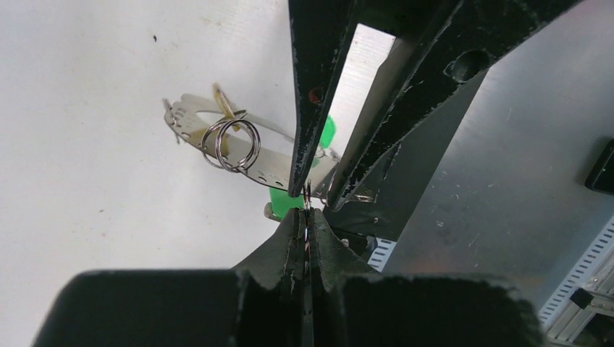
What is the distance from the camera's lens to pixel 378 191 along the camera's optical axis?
43.1 cm

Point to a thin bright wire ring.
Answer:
(308, 196)

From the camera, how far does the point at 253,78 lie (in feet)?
1.173

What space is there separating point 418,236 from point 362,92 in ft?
0.765

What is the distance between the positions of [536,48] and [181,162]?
0.462 metres

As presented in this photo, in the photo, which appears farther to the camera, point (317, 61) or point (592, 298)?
point (592, 298)

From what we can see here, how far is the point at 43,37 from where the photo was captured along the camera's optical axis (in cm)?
31.8

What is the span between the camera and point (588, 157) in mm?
455

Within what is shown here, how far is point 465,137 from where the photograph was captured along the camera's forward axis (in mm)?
418

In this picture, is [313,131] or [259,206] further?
[259,206]

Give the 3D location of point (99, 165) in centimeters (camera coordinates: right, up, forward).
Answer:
(-25.3, 1.2, 37.2)

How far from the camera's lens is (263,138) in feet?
1.258

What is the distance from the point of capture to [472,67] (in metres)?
0.076

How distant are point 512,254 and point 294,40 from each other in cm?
56.1

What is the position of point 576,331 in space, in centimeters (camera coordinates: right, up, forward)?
(51.1, -29.9, 59.8)

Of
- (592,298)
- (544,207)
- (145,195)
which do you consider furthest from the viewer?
(592,298)

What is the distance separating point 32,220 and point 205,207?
21.2cm

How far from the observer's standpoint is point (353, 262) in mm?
83
